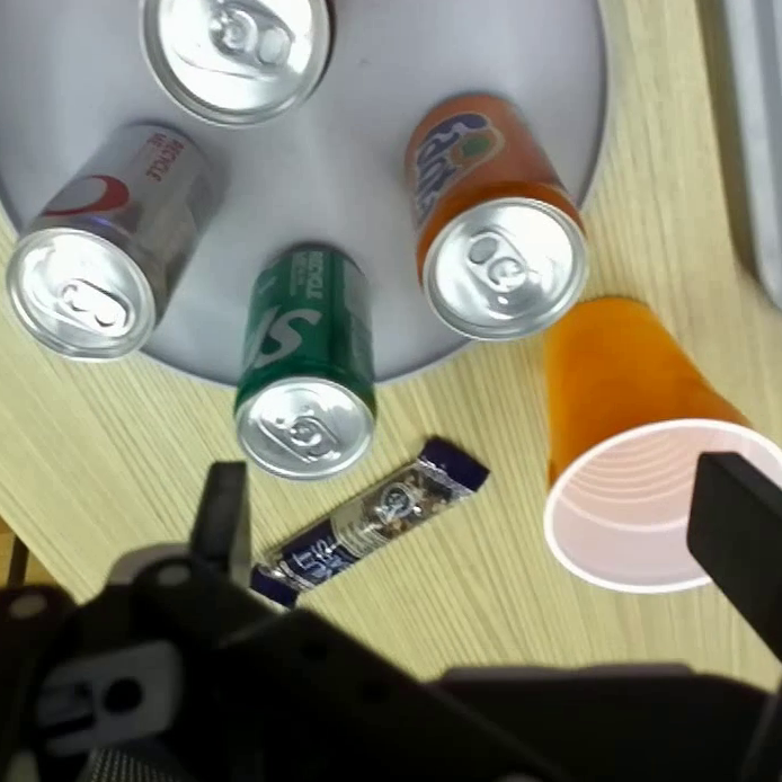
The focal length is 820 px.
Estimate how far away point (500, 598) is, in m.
0.528
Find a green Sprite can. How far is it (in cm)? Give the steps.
Location: (305, 384)
Edges: (243, 362), (372, 362)
Span in the image = 372 - 243 = 129 px
Real span: about 5.1 cm
Depth = focal length * real span / span in the image = 820 * 5.1 / 129 = 32.4 cm
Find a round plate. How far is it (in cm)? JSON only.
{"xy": [61, 80], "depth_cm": 34.4}
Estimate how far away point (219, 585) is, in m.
0.111
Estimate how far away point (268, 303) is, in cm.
35.1
